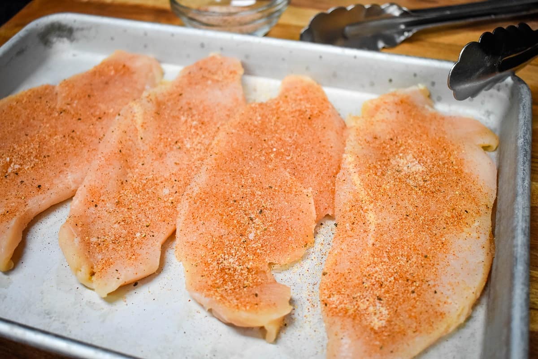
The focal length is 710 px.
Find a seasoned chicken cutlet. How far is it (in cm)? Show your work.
Location: (260, 205)
Endpoints: (217, 317), (309, 80)
Apparent size = sqrt((309 - 217)^2 + (317 - 80)^2) = 254 px
Real size: about 17.0 cm
Distance = focal length * real size / apparent size = 710 * 17.0 / 254 = 47.5 cm
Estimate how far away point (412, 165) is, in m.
0.489
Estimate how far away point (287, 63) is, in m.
0.572
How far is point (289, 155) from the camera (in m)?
0.501
